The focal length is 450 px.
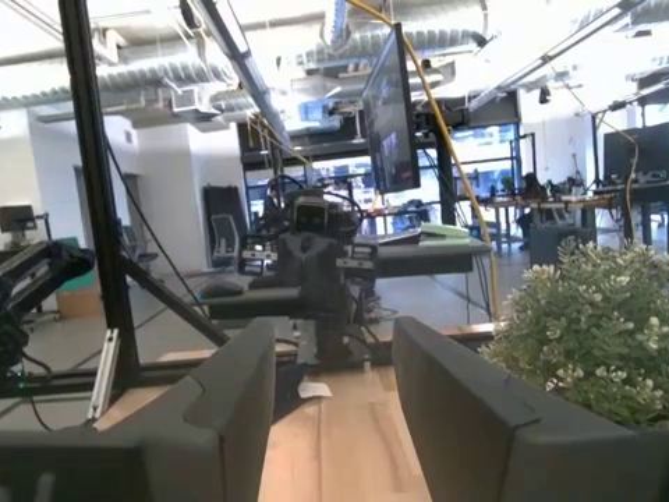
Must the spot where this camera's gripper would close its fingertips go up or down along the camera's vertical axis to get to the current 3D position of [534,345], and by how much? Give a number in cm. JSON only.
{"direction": "down", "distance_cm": 5.8}

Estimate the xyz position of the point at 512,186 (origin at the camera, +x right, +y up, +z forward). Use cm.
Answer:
(191.7, 70.4, 506.6)

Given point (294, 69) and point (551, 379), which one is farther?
point (294, 69)

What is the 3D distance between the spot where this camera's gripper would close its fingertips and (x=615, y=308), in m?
0.330

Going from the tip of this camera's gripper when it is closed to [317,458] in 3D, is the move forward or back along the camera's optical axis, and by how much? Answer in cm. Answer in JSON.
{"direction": "forward", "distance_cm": 40.0}

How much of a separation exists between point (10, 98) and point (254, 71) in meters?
2.669

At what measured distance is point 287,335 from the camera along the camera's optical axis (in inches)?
39.73

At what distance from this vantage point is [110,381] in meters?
0.710

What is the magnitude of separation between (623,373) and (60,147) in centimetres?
598.1

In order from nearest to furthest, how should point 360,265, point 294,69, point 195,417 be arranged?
point 195,417, point 360,265, point 294,69

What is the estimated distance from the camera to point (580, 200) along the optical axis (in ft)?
15.181

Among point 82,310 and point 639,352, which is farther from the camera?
point 82,310

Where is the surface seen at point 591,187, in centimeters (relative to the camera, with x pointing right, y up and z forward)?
(250.0, 61.9, 460.2)

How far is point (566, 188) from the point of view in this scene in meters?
4.922

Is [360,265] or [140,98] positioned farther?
[140,98]

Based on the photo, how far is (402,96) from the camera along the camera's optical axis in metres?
1.122

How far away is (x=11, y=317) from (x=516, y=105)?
206.47 inches

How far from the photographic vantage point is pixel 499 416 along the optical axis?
0.063 metres

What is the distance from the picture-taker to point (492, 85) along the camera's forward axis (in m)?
4.954

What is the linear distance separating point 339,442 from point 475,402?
0.512m

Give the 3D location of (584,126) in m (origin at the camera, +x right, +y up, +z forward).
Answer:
(2.611, 1.308, 4.935)

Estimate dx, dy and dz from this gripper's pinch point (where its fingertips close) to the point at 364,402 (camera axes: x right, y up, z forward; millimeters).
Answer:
(40, -197, 536)

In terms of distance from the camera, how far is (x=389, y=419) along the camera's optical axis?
0.588m

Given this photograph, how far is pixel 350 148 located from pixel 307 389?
456.2 centimetres

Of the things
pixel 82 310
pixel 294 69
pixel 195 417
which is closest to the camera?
pixel 195 417

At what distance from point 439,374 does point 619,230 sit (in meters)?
4.976

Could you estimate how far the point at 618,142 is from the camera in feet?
14.020
